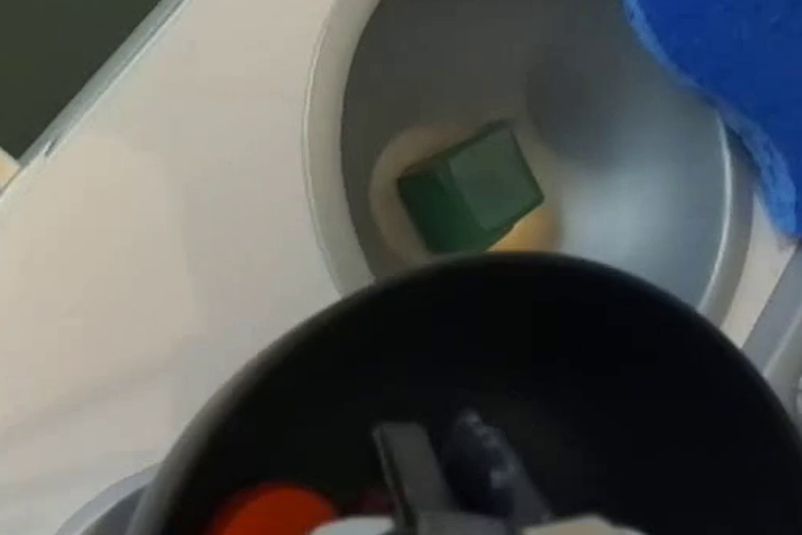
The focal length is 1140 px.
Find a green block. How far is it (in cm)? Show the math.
Location: (468, 184)
Edge pixels: (416, 226), (526, 165)
Span in the image = √((526 - 416)² + (226 - 165)²) = 126 px
Actual span ≈ 4.2 cm
Depth = focal length × actual span / span in the image = 1140 × 4.2 / 126 = 38.0 cm
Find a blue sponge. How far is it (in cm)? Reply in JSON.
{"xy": [770, 41], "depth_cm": 35.4}
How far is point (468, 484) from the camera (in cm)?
16.8
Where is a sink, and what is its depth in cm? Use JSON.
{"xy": [621, 150], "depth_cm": 39.2}
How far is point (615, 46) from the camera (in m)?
0.373
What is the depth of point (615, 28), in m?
0.369
